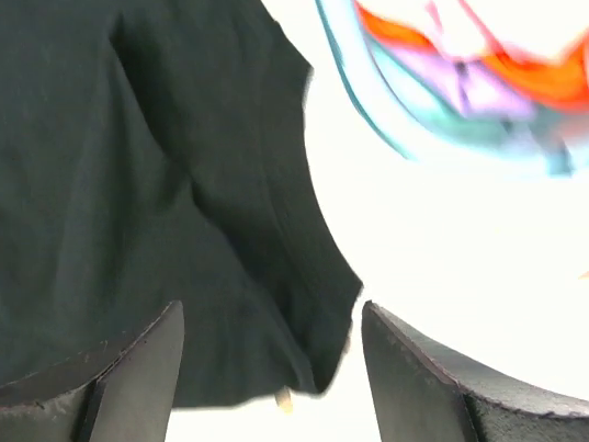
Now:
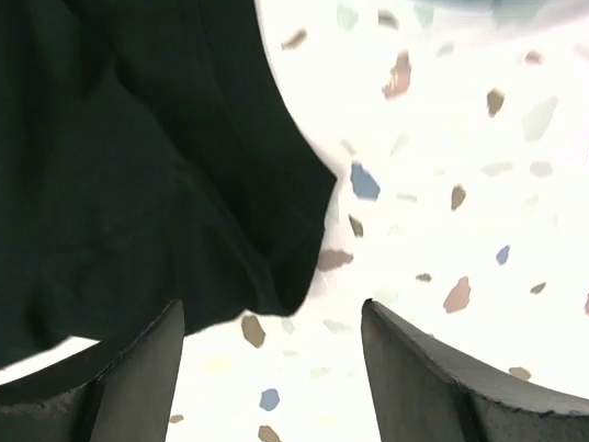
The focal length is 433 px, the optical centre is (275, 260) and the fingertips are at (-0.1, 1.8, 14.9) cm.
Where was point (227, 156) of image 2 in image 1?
[275, 262]
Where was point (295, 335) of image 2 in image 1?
[324, 413]
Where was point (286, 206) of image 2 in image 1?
[321, 303]
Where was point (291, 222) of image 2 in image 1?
[324, 316]
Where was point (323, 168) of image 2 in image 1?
[352, 274]
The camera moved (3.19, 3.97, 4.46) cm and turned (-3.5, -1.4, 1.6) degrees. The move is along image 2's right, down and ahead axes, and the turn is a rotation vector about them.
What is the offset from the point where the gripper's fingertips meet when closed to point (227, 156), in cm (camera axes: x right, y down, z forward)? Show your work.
Same point in image 1: (275, 262)
Lens distortion: small
Without the rotation = (275, 262) rotated by (3.5, 1.4, -1.6) degrees = (285, 235)
Disparity in y = 235 - 156 = 79 px
Pixels from centre = 235 - 260 = -25 px
Depth = (focal length × move down - pixels from centre × move ahead) / disparity = (433 × 3.97 - (-25) × 4.46) / 79 = (1719.01 - (-111.5)) / 79 = 1830.51 / 79 = 23.2 cm
Right of the camera = (x - centre x) × depth / focal length = (227 - 275) × 23.2 / 433 = -2.6 cm
Down from the camera = (y - centre y) × depth / focal length = (156 - 260) × 23.2 / 433 = -5.6 cm
From the fingertips = (right, down, depth) - fingertips = (-2.6, -5.6, 23.2) - (-0.1, 1.8, 14.9) = (-2.5, -7.4, 8.3) cm
Between the fingers? no
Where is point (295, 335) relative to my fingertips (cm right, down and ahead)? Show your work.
Same point in image 1: (324, 413)
Lens distortion: small
Without the rotation = (324, 413) rotated by (3.5, 1.4, -1.6) degrees = (338, 383)
Disparity in y = 383 - 335 = 48 px
Pixels from centre = 383 - 260 = 123 px
Depth = (focal length × move down - pixels from centre × move ahead) / disparity = (433 × 3.97 - 123 × 4.46) / 48 = (1719.01 - 548.58) / 48 = 1170.43 / 48 = 24.4 cm
Right of the camera = (x - centre x) × depth / focal length = (295 - 275) × 24.4 / 433 = 1.1 cm
Down from the camera = (y - centre y) × depth / focal length = (335 - 260) × 24.4 / 433 = 4.2 cm
From the fingertips = (right, down, depth) - fingertips = (1.1, 4.2, 24.4) - (-0.1, 1.8, 14.9) = (1.2, 2.4, 9.5) cm
Between the fingers? no
